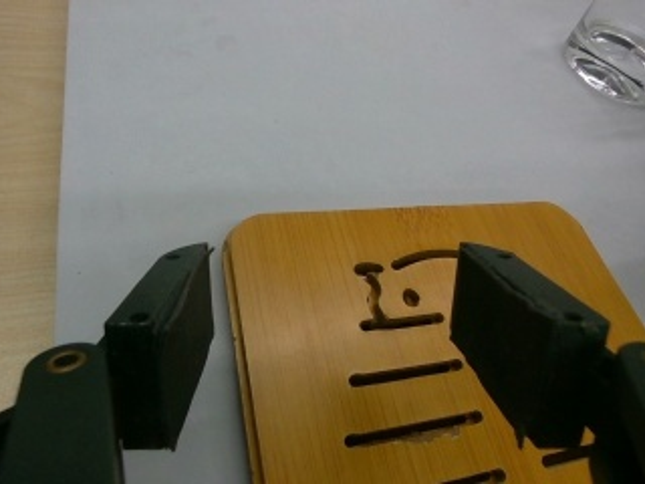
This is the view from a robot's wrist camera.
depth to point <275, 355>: 4.8 inches
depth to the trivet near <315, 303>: 5.3 inches
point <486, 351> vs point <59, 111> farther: Point <59, 111>
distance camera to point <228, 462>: 4.4 inches
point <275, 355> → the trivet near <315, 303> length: 0.8 inches
